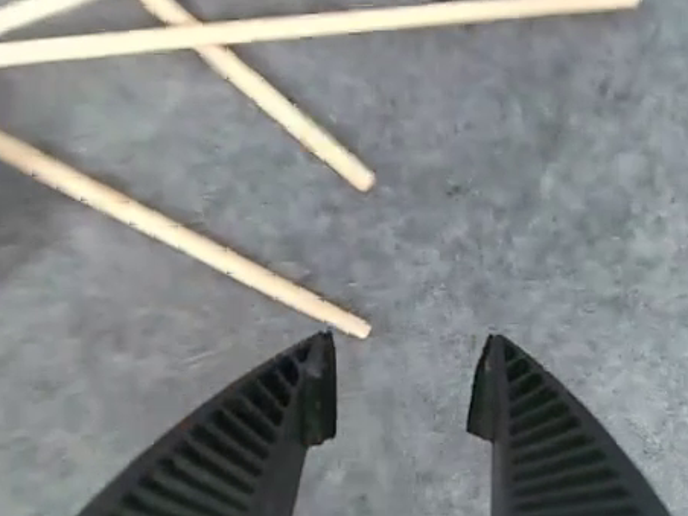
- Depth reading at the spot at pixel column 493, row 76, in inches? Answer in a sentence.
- From where the picture was taken, the spot at pixel column 493, row 76 is about 7.6 in away.
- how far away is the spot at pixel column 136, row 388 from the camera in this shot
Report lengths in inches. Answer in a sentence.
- Relative to the camera, the spot at pixel column 136, row 388 sits at a depth of 7.8 in.
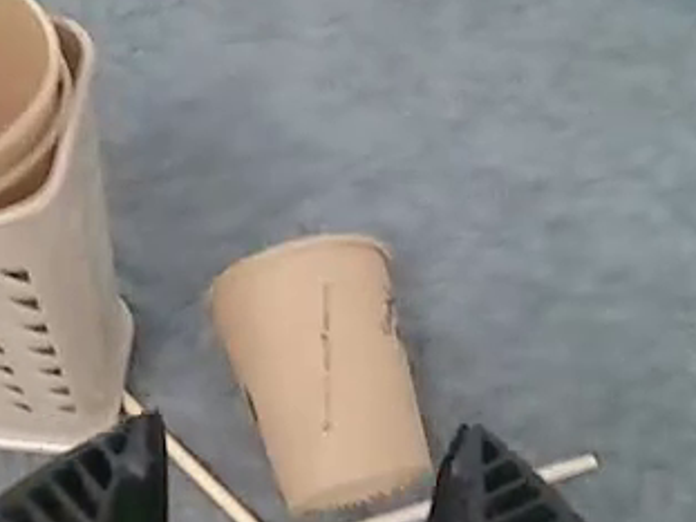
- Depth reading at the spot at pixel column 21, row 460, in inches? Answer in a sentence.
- From where the picture was taken, the spot at pixel column 21, row 460 is about 14.7 in away.
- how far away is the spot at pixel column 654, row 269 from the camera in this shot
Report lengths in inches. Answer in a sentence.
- Relative to the camera, the spot at pixel column 654, row 269 sits at a depth of 17.5 in.
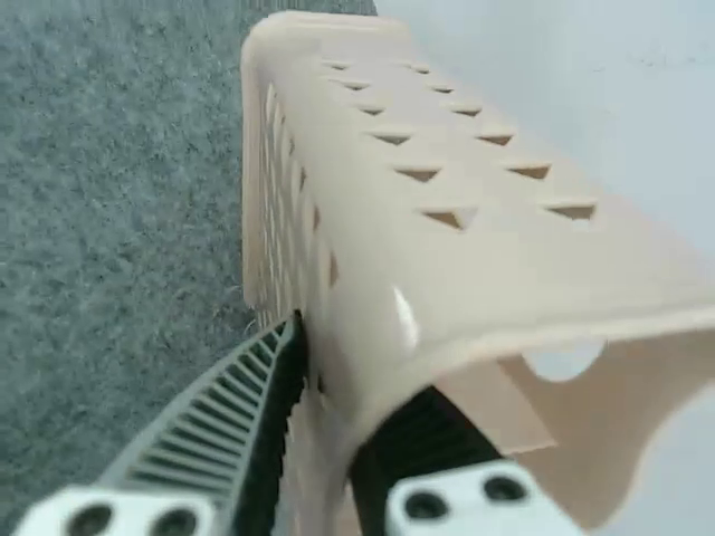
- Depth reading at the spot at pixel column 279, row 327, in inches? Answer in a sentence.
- From where the picture was taken, the spot at pixel column 279, row 327 is about 5.0 in away.
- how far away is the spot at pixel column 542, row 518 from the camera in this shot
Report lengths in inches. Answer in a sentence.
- Relative to the camera, the spot at pixel column 542, row 518 sits at a depth of 2.8 in.
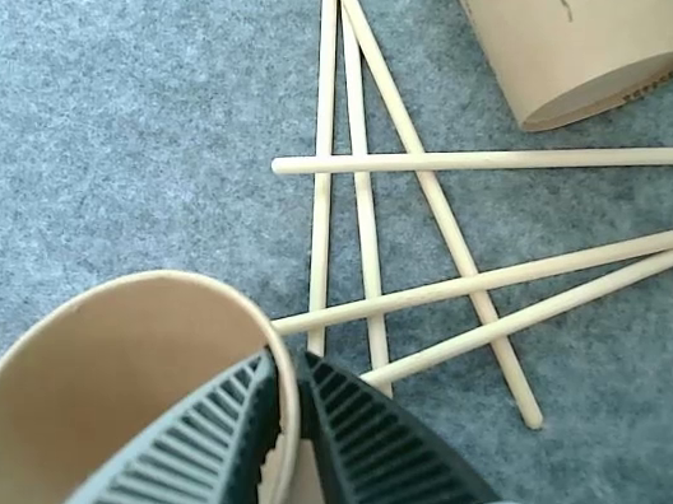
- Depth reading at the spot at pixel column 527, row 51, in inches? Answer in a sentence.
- From where the picture was taken, the spot at pixel column 527, row 51 is about 5.6 in away.
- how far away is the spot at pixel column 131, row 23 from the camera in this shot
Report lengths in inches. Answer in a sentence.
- Relative to the camera, the spot at pixel column 131, row 23 sits at a depth of 6.9 in.
